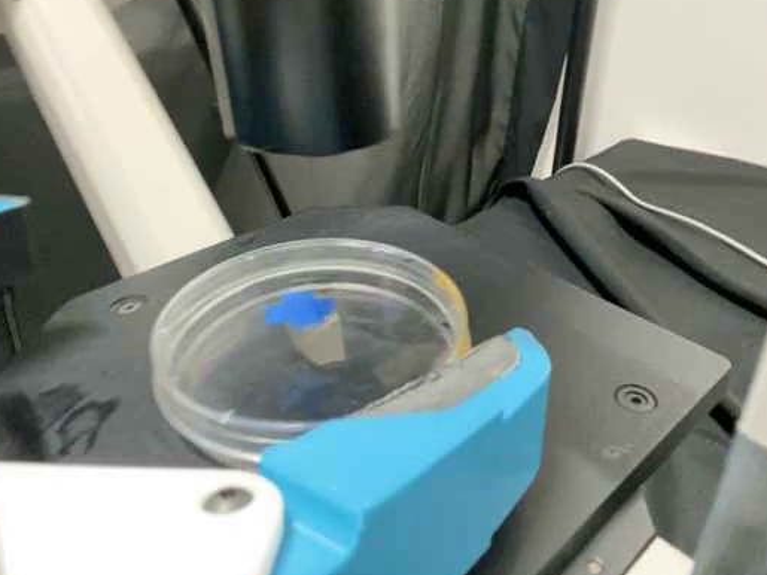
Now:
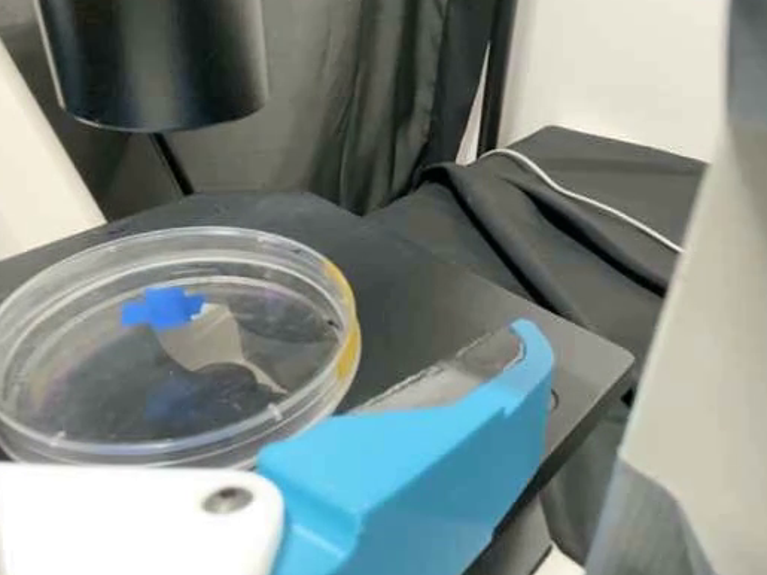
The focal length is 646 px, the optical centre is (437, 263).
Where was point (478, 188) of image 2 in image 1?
[558, 202]
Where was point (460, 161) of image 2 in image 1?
[537, 175]
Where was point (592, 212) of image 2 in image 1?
[675, 225]
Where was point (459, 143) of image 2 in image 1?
[535, 157]
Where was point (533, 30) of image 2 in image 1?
[612, 44]
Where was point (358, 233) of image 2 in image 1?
[455, 245]
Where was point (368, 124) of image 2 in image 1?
[446, 141]
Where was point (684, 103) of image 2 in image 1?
out of view
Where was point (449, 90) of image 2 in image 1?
[525, 105]
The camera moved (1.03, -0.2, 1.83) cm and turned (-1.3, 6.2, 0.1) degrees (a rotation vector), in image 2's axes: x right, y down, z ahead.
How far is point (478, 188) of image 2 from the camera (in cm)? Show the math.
In image 1: (558, 202)
Lens distortion: small
Without the rotation = (558, 202) rotated by (1.3, -6.2, -0.1) degrees = (487, 188)
Shift in x = 487 - 478 = 9 px, too small to triangulate
Estimated depth ≈ 76.5 cm
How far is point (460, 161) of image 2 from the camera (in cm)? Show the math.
In image 1: (537, 175)
Lens distortion: small
Without the rotation = (537, 175) rotated by (1.3, -6.2, -0.1) degrees = (466, 161)
Shift in x = 466 - 460 = 6 px, too small to triangulate
Estimated depth ≈ 109.8 cm
